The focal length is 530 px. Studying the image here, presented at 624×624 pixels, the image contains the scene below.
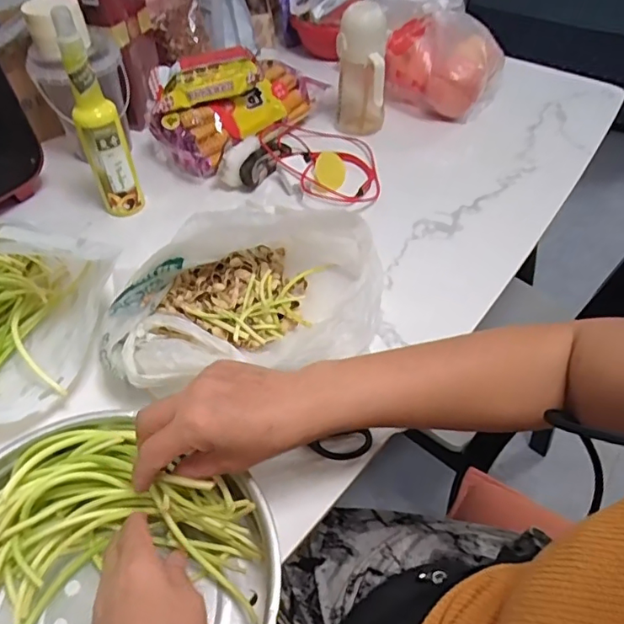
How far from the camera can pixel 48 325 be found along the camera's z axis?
561mm

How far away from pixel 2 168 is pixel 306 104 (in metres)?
0.448

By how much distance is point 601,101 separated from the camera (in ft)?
2.853

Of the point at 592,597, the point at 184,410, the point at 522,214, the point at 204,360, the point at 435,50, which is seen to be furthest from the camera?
the point at 435,50

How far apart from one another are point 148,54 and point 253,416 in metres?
0.746

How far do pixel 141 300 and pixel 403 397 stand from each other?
31.7 centimetres

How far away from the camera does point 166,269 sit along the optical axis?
0.547 meters

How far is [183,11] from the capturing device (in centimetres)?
87.3

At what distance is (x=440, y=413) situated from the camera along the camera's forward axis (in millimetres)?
366

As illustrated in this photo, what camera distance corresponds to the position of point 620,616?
0.219m

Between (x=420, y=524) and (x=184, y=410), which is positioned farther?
(x=420, y=524)

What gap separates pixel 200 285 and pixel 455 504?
458 millimetres

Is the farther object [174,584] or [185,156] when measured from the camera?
[185,156]

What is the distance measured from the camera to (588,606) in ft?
0.765

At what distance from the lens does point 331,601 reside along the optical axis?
21.79 inches

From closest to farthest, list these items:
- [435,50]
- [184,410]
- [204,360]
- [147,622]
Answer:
[147,622]
[184,410]
[204,360]
[435,50]

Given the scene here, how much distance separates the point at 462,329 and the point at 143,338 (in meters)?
0.370

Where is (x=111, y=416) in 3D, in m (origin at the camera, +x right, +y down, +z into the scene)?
(-0.164, 0.086, 0.428)

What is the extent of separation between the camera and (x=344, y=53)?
0.774 meters

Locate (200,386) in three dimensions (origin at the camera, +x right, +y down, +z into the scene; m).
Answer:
(-0.074, 0.049, 0.349)

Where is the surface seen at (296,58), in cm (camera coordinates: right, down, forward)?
(-3.0, -50.0, 106.3)

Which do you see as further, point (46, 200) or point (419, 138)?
point (419, 138)

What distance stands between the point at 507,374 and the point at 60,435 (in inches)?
13.51
